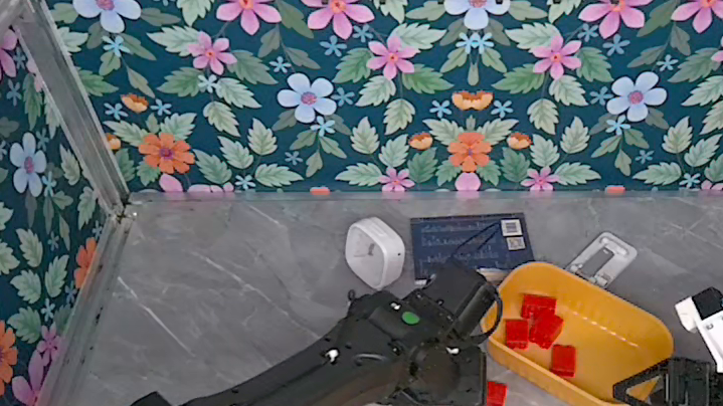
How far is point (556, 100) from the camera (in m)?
1.122
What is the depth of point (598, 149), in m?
1.189
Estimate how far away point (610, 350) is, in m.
1.037
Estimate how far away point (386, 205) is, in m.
1.213
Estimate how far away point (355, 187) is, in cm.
124.6
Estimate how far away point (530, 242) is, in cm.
115.0
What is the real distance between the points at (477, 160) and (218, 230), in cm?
43.4
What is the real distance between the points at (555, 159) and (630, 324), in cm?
33.0
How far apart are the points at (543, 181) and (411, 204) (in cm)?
22.7
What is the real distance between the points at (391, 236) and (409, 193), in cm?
22.5
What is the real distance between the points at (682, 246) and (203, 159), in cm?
78.2
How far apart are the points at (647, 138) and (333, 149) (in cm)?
50.2
